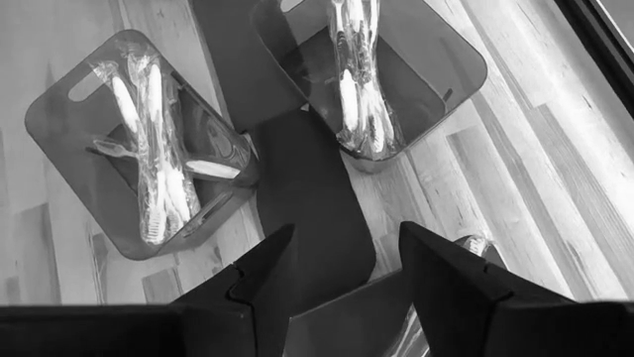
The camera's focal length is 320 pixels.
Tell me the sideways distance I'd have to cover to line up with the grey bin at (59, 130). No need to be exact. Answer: 27 cm left, approximately.
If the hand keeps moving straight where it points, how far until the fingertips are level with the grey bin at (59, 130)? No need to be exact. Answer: Close to 22 cm.
